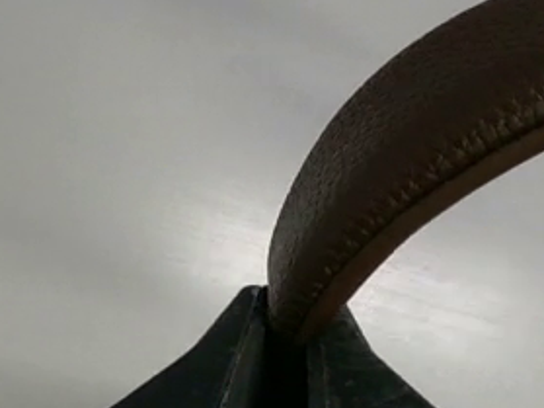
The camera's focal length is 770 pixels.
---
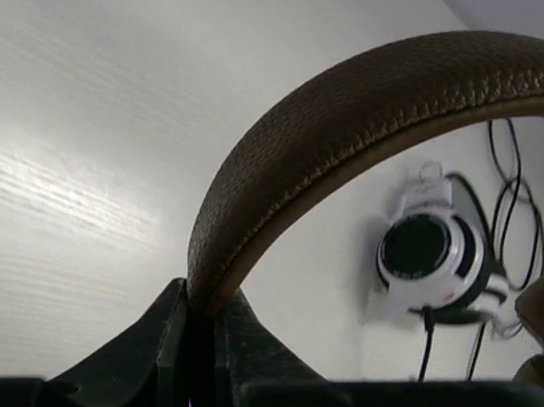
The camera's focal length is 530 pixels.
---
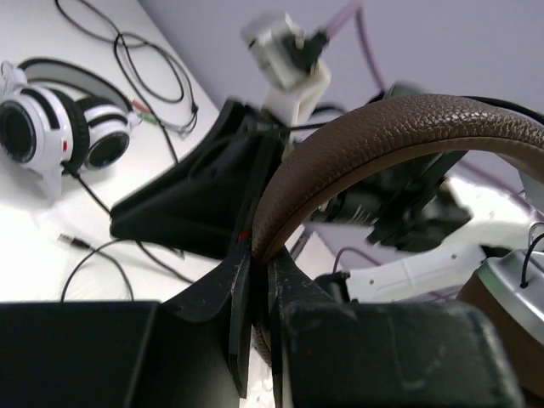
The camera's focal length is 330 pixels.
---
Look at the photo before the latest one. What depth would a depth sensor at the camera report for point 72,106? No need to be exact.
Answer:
Estimated at 302 mm.
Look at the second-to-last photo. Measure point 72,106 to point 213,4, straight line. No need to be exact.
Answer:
Around 146 mm, point to point.
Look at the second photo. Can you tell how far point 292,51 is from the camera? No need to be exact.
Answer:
453 mm.
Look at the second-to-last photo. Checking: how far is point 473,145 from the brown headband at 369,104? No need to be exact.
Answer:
About 649 mm, straight-line.
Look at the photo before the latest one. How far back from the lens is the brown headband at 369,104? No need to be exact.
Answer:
106 mm.
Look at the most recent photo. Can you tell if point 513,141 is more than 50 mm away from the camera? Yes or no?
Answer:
Yes.
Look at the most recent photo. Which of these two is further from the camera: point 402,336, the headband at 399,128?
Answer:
Looks like the headband at 399,128.
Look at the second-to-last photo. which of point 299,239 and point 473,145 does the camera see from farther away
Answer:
Point 473,145 is deeper.
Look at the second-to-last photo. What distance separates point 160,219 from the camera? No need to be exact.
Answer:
It's 340 mm away.
